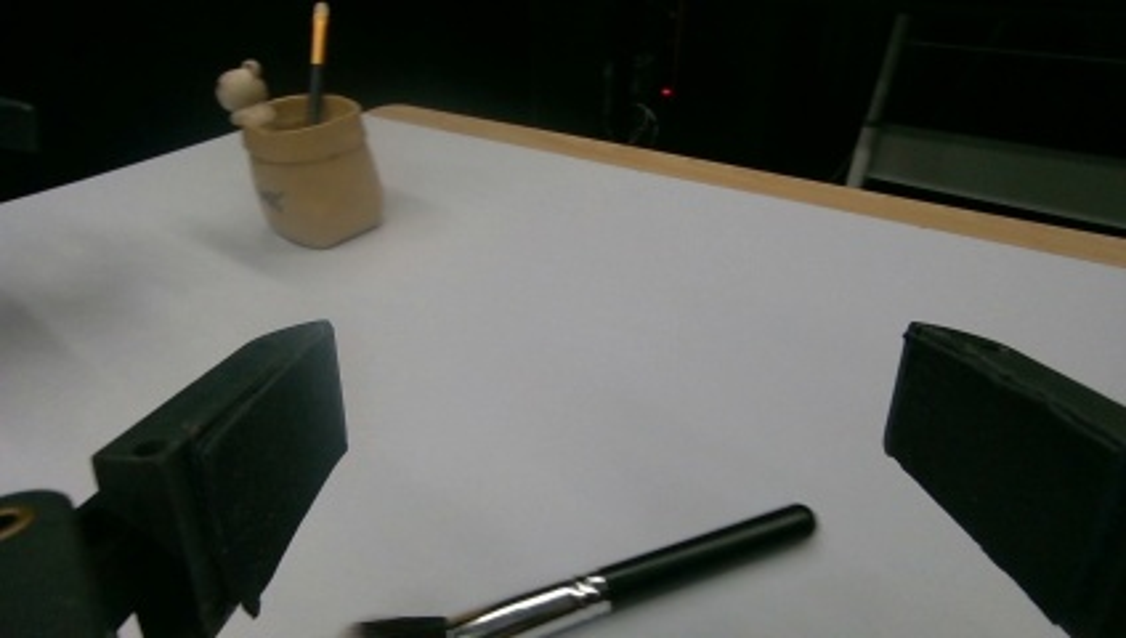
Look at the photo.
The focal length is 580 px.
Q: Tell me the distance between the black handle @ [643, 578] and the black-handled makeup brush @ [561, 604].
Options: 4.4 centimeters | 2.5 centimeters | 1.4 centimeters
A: 2.5 centimeters
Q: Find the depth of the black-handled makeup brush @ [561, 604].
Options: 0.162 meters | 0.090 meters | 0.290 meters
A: 0.162 meters
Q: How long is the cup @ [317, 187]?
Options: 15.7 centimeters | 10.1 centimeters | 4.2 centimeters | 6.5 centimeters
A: 10.1 centimeters
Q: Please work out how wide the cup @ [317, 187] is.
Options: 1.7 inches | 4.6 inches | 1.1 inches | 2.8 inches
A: 2.8 inches
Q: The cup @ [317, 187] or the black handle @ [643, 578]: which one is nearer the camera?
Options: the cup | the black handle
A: the black handle
